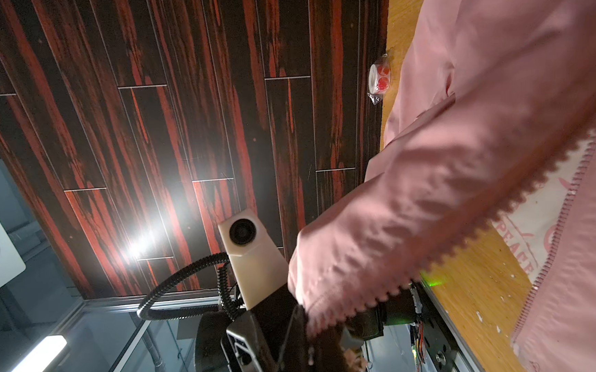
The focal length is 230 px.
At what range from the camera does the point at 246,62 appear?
1.774ft

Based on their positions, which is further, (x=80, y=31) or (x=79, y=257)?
(x=79, y=257)

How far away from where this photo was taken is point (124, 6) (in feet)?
1.637

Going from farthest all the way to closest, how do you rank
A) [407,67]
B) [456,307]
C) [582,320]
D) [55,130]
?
[55,130]
[407,67]
[456,307]
[582,320]

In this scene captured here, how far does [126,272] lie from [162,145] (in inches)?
16.95

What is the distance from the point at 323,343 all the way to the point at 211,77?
1.952 feet

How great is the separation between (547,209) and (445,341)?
0.739ft

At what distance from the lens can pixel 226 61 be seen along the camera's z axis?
539 millimetres

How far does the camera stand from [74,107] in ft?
1.873

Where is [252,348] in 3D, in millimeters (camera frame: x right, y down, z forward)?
(-28, 95, 146)

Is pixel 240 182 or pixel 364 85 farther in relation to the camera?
pixel 240 182

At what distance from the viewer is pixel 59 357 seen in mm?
639

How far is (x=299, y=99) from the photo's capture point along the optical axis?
57.3cm

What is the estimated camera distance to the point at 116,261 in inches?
29.16

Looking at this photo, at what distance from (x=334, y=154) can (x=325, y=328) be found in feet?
1.871

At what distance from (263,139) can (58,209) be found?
0.601m

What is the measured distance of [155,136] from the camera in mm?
598

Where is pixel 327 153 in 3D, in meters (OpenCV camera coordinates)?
(0.083, -0.082, 0.625)

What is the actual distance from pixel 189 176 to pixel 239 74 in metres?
0.285

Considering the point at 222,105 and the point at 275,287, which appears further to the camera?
the point at 222,105

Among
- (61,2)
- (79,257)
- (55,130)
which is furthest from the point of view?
(79,257)

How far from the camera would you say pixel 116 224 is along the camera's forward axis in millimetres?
691

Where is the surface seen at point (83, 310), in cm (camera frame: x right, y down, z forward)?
(-68.5, 37.5, 77.6)
